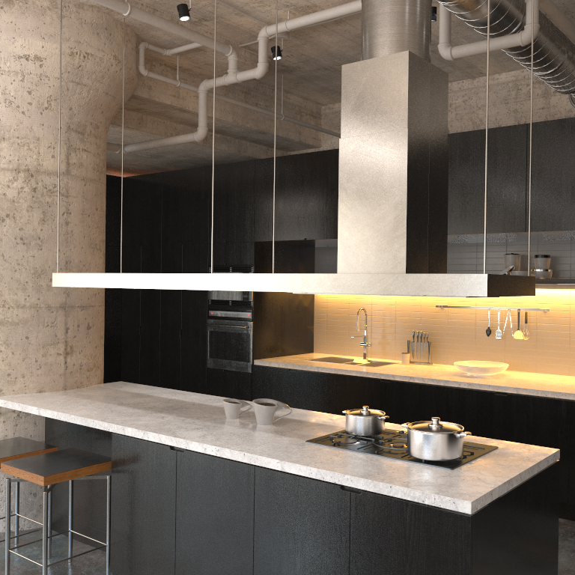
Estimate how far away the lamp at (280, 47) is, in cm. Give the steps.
Endpoints: (283, 32), (274, 60)
Actual size ~ 23.9 cm
Size in the image = sqrt((283 - 274)**2 + (60 - 32)**2) = 29 px
Focal length ~ 660 px
Distance from the camera = focal length * actual size / size in the image = 660 * 23.9 / 29 = 543.9 cm
